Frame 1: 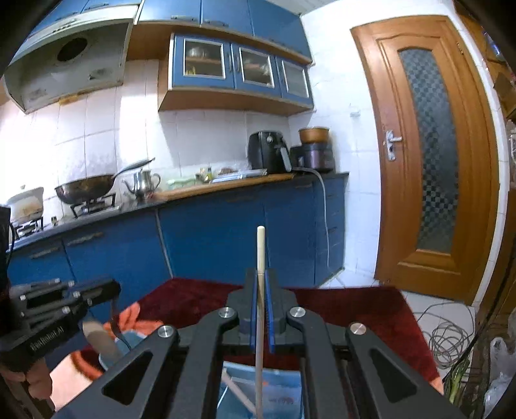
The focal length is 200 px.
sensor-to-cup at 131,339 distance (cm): 16
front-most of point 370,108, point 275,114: point 370,108
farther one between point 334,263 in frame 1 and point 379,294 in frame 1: point 334,263 in frame 1
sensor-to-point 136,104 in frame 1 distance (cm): 86
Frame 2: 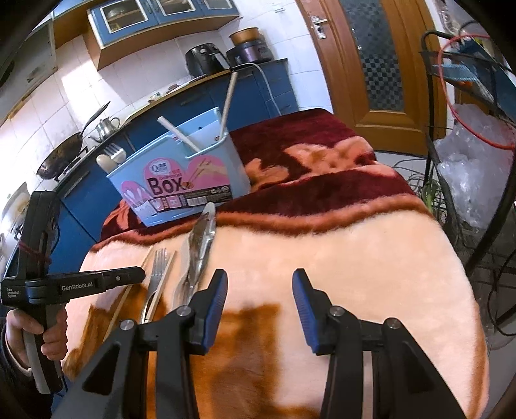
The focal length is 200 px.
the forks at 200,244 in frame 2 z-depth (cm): 20
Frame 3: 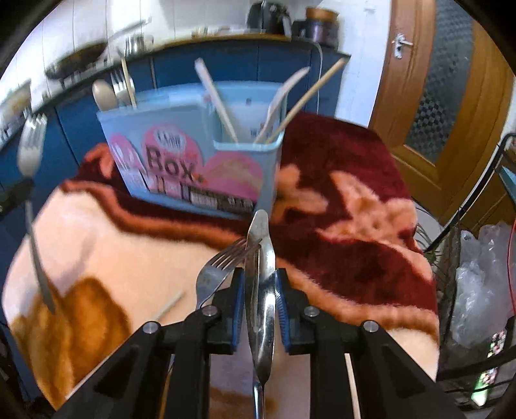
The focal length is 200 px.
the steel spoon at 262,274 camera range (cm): 12
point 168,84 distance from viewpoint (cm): 54
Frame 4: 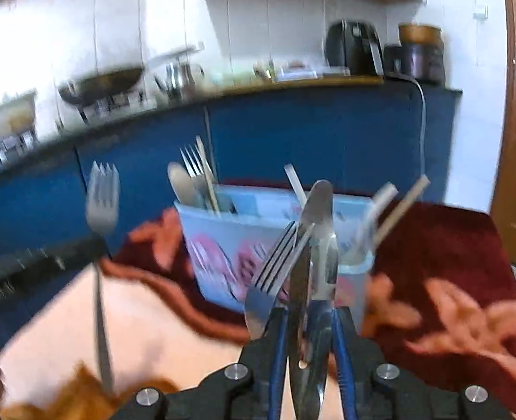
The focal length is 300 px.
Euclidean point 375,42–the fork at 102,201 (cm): 130
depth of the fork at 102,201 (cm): 20
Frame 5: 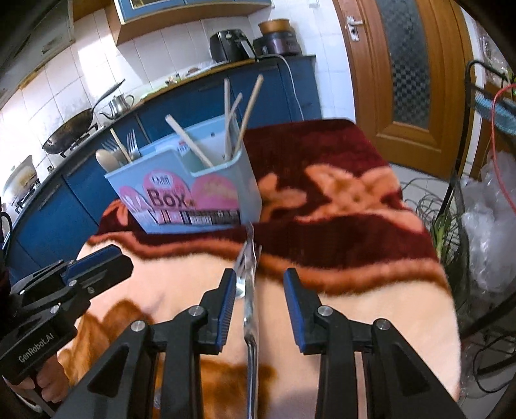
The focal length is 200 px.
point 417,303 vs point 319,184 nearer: point 417,303
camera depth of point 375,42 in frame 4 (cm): 108
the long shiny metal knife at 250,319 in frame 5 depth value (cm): 14
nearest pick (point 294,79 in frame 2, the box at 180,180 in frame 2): box at 180,180 in frame 2
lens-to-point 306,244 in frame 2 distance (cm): 16
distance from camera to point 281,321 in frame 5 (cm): 14
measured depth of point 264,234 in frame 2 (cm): 19
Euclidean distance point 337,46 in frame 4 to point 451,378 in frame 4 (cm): 131
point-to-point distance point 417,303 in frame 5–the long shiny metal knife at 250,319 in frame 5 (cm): 13
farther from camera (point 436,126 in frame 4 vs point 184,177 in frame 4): point 436,126 in frame 4
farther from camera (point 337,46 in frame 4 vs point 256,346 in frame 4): point 337,46 in frame 4
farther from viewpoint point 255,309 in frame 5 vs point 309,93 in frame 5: point 309,93 in frame 5
